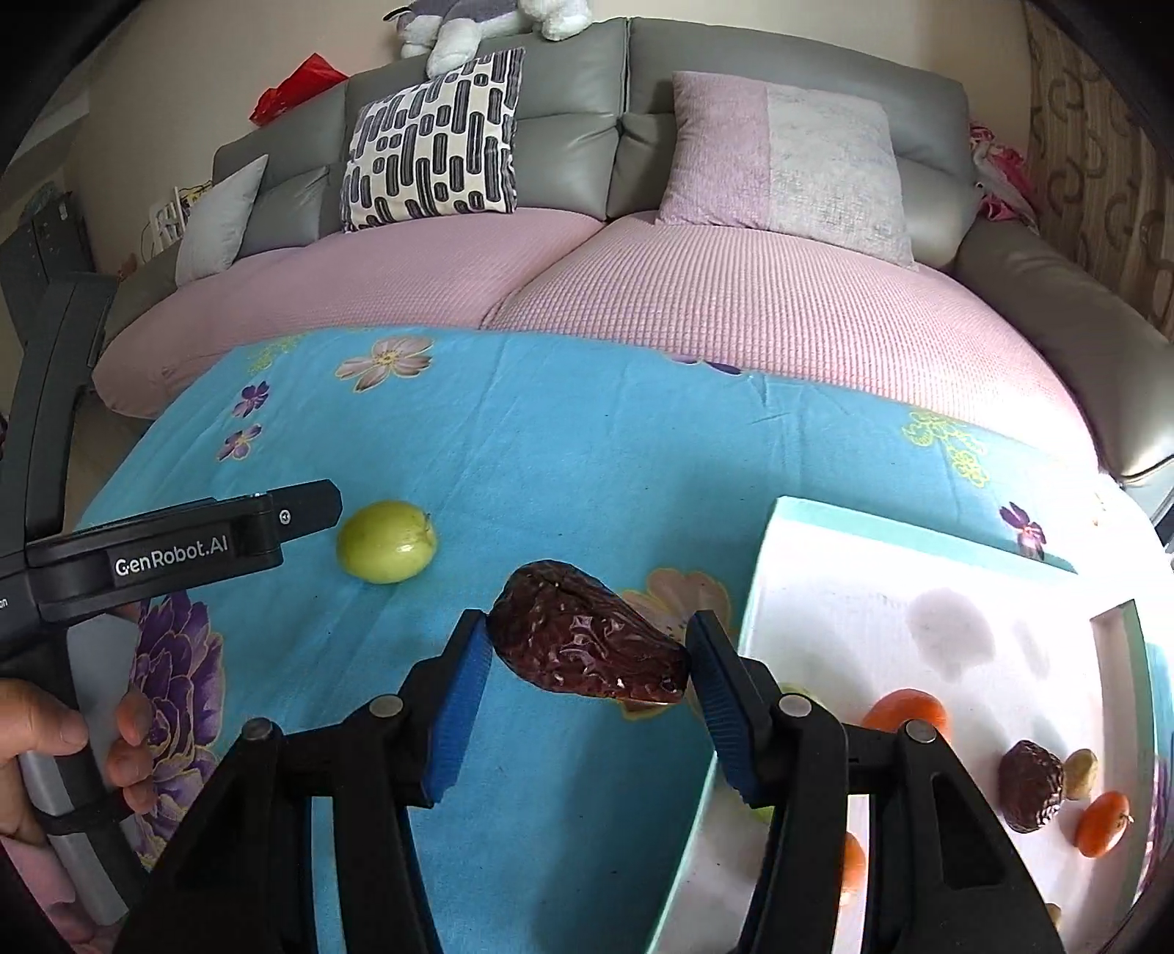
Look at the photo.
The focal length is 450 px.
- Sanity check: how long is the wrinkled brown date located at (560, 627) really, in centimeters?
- 5.4 centimeters
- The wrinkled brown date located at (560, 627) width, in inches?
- 1.1 inches
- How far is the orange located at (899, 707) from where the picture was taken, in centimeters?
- 11.6 centimeters
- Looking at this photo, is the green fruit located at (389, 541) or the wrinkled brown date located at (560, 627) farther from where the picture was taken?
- the green fruit
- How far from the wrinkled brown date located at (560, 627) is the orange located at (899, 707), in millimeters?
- 122 millimeters
